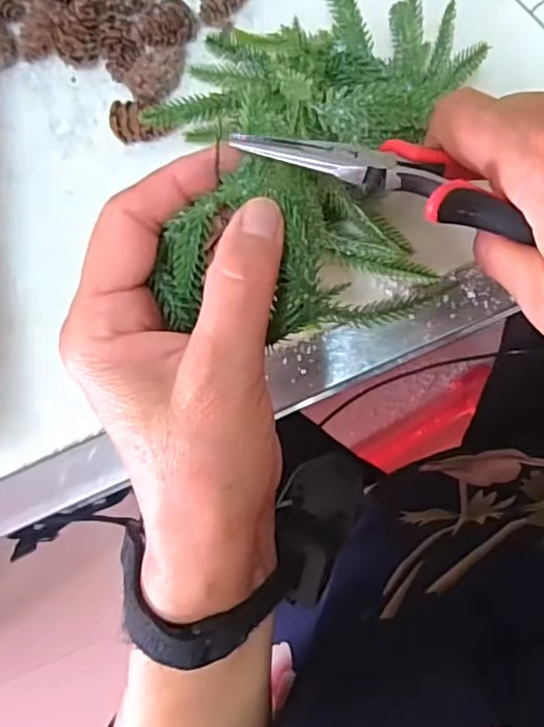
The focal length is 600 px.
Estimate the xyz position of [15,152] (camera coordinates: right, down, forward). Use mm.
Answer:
(-149, -125, 362)

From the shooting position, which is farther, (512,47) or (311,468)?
(512,47)

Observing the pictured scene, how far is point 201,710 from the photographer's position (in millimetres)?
251

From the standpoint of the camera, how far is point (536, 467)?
0.36 m

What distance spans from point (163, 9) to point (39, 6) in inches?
2.74

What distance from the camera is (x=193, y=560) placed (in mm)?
204

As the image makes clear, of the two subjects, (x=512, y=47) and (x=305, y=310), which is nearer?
(x=305, y=310)

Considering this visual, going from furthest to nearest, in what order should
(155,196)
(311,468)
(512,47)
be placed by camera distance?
(512,47), (311,468), (155,196)

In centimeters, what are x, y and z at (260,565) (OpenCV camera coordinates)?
(-0.3, 7.4, 23.0)

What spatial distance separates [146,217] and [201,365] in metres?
0.05

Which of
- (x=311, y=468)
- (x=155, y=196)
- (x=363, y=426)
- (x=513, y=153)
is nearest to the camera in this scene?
(x=513, y=153)

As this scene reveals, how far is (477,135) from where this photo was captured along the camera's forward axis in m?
0.17

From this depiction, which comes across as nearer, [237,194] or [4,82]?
[237,194]

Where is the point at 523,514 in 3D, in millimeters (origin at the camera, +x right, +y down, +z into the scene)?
(135, 80, 315)

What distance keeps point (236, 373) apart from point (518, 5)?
0.910 feet

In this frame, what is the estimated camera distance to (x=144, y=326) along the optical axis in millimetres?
198

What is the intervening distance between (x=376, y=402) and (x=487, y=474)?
27.85 inches

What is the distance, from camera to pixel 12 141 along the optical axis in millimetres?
361

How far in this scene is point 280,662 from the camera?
0.35 metres

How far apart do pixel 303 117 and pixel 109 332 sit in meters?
0.13

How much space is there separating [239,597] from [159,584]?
2.9cm

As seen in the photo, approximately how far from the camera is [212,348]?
0.18 meters

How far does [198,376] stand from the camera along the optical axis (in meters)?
0.18
